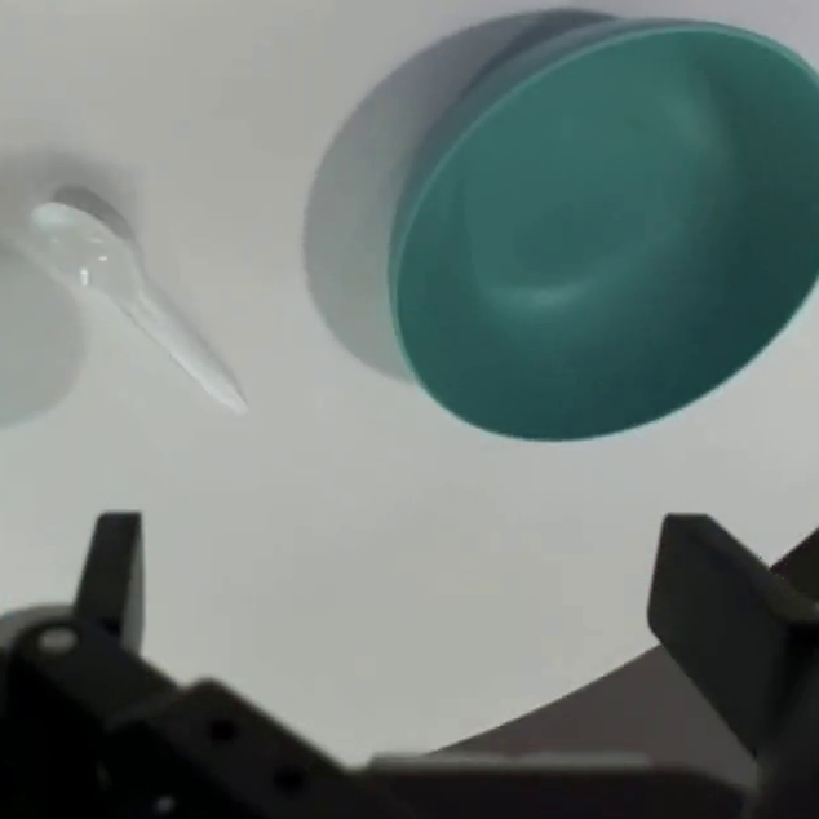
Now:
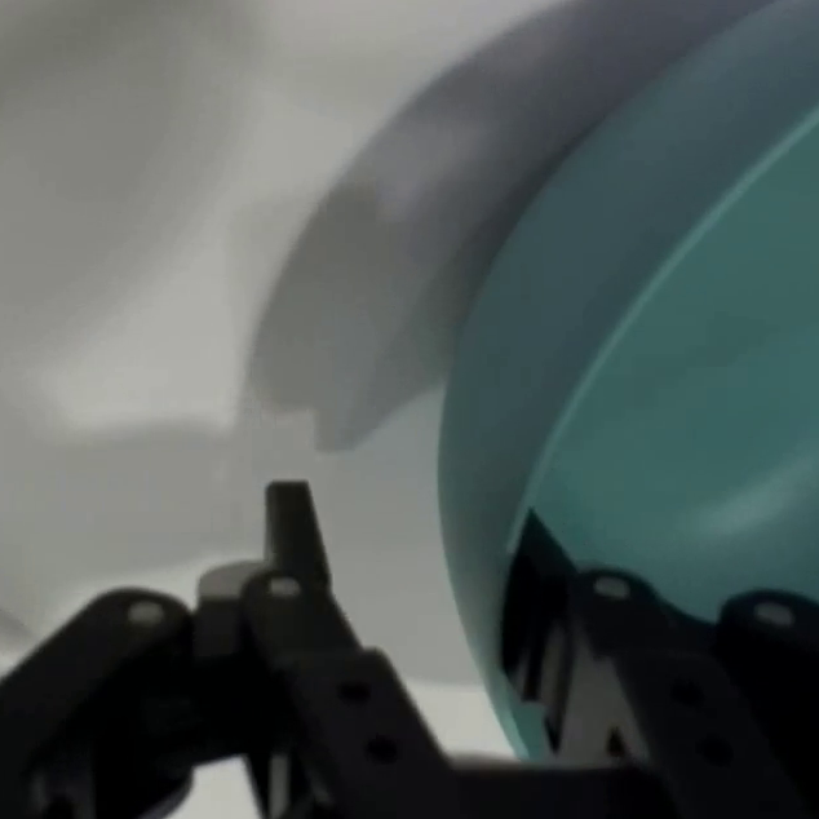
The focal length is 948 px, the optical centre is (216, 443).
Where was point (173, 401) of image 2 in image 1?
[261, 199]
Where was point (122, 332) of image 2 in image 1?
[242, 162]
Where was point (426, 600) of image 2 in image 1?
[379, 328]
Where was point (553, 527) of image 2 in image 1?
[446, 294]
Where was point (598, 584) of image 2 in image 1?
on the gripper
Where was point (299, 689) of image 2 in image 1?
on the gripper
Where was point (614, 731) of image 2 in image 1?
on the gripper
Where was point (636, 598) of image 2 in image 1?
on the gripper
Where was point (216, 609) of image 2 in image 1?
on the gripper
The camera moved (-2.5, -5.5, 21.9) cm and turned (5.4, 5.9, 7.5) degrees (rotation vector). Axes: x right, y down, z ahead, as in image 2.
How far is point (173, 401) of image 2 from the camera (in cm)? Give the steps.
In image 1: (261, 199)
Lens distortion: small
Corrected for the turn = (261, 199) rotated by (-5.4, -5.9, -7.5) degrees = (138, 294)
Disparity in y = 294 − 401 = -107 px
Pixels from centre = 294 − 443 = -149 px
Depth = (focal length × move down − pixels from centre × move ahead) / disparity = (948 × (-5.5) − (-149) × 21.9) / (-107) = (-5214 − (-3263.1)) / (-107) = -1950.9 / (-107) = 18.2 cm
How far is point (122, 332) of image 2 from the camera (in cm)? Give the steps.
In image 1: (242, 162)
Lens distortion: small
Corrected for the turn = (242, 162) rotated by (-5.4, -5.9, -7.5) degrees = (114, 261)
Disparity in y = 261 − 332 = -71 px
Pixels from centre = 261 − 443 = -182 px
Depth = (focal length × move down − pixels from centre × move ahead) / disparity = (948 × (-5.5) − (-182) × 21.9) / (-71) = (-5214 − (-3985.8)) / (-71) = -1228.2 / (-71) = 17.3 cm
